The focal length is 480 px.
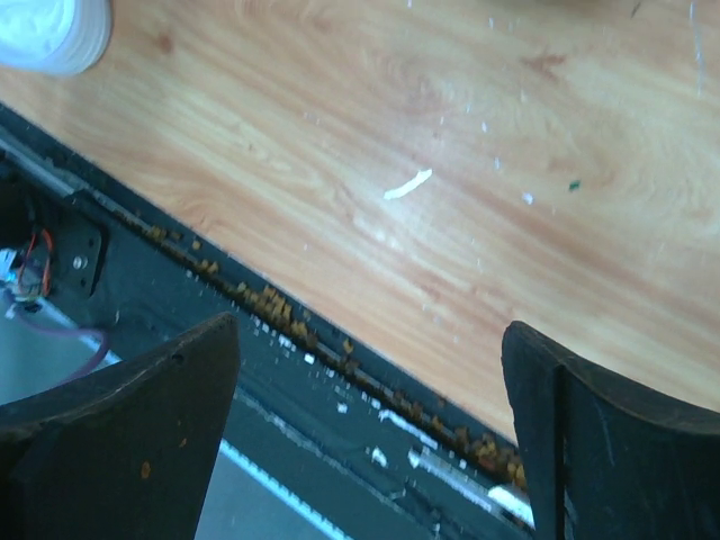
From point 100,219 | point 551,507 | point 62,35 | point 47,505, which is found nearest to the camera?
point 47,505

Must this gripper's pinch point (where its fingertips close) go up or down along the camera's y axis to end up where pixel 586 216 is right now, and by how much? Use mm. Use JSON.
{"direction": "up", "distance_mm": 46}

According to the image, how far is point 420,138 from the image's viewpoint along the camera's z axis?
11.19 inches

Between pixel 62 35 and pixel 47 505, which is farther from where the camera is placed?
pixel 62 35

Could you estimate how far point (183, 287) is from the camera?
0.394 meters

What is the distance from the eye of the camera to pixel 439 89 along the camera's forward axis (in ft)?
0.895

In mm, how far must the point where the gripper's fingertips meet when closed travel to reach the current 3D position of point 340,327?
190

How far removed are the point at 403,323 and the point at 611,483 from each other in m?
0.243

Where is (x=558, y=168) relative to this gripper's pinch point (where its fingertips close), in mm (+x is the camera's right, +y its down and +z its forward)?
(104, -72, 105)

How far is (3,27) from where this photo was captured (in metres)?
0.347

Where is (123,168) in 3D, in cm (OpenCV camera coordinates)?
(-18.8, -8.1, 39.4)

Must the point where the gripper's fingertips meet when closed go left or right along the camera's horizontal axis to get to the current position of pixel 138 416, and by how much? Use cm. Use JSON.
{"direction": "left", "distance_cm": 4.5}

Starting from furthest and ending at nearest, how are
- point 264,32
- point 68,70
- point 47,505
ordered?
point 68,70, point 264,32, point 47,505

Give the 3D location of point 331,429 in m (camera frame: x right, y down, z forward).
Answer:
(-0.021, 0.118, 0.362)

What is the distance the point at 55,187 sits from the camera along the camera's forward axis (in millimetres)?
434

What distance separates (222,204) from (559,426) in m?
0.309

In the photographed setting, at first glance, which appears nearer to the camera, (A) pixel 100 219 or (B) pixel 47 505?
(B) pixel 47 505

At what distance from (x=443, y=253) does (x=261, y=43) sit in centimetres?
18.1

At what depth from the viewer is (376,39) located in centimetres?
28.3

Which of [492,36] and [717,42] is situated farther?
[492,36]

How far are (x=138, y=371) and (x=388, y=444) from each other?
27.3 centimetres

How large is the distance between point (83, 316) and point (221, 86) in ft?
0.835

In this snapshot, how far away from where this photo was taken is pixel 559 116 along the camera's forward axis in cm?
24.9

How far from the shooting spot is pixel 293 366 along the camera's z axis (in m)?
0.364

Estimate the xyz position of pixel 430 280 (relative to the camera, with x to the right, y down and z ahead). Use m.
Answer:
(0.044, 0.007, 0.301)

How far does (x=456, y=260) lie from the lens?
291mm

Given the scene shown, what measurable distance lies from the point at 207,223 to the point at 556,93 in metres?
0.255
